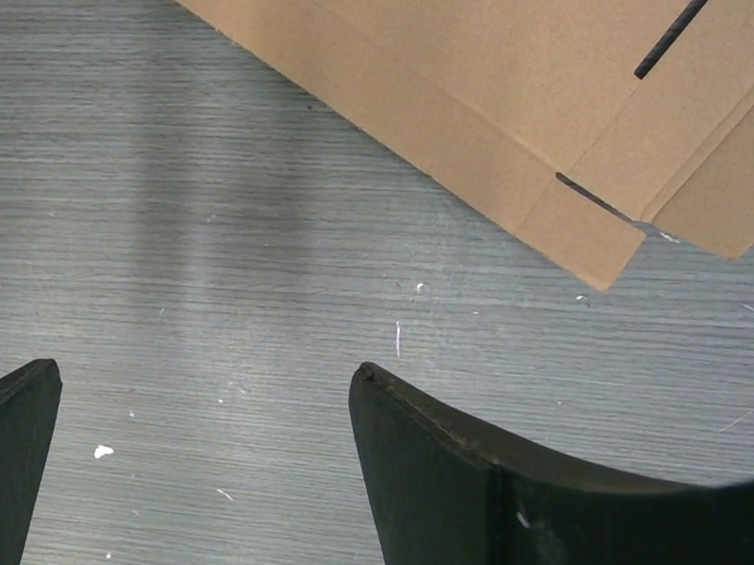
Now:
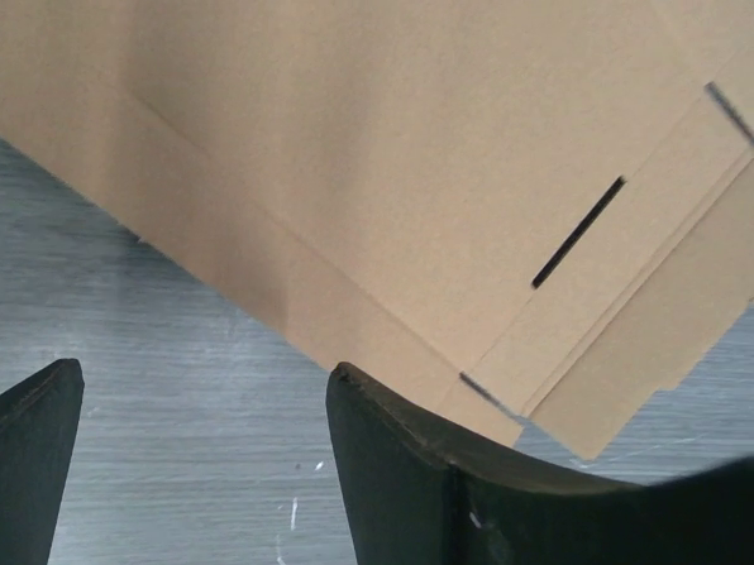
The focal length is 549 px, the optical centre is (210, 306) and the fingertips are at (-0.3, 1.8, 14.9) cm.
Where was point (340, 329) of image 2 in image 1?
[416, 123]
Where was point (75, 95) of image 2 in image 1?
out of view
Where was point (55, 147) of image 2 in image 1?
out of view
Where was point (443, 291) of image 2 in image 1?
[524, 85]
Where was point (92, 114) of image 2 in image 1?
out of view
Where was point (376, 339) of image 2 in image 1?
[452, 131]
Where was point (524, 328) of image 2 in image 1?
[631, 122]
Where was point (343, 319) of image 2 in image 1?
[416, 113]
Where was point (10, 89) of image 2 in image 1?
out of view
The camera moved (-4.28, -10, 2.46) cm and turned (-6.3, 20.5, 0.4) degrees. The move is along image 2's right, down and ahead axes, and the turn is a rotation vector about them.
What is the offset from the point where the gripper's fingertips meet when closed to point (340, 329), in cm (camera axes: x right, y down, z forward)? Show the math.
In image 1: (416, 123)
Lens distortion: small
Corrected for the turn = (416, 123) rotated by (6.3, -20.5, -0.4) degrees = (213, 67)
Disparity in y = 67 − 329 = -262 px
Pixels from centre = 67 − 306 = -239 px
Depth = (focal length × move down − pixels from centre × move ahead) / disparity = (549 × (-10) − (-239) × 2.46) / (-262) = (-5490 − (-587.94)) / (-262) = -4902.06 / (-262) = 18.7 cm
Right of the camera = (x − centre x) × depth / focal length = (340 − 210) × 18.7 / 549 = 4.4 cm
Down from the camera = (y − centre y) × depth / focal length = (329 − 306) × 18.7 / 549 = 0.8 cm
Offset = (right, down, depth) − fingertips = (4.4, 0.8, 18.7) − (-0.3, 1.8, 14.9) = (4.7, -1.0, 3.8) cm
Would closing now pinch that exact spot? no
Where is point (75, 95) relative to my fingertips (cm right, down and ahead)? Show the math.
In image 1: out of view, so can't triangulate
Depth by eye ≈ 14.0 cm
Right of the camera = (x − centre x) × depth / focal length = (75 − 210) × 14.0 / 549 = -3.4 cm
Down from the camera = (y − centre y) × depth / focal length = (95 − 306) × 14.0 / 549 = -5.4 cm
Offset = (right, down, depth) − fingertips = (-3.4, -5.4, 14.0) − (-0.3, 1.8, 14.9) = (-3.1, -7.2, -0.9) cm
Would closing now pinch that exact spot? no
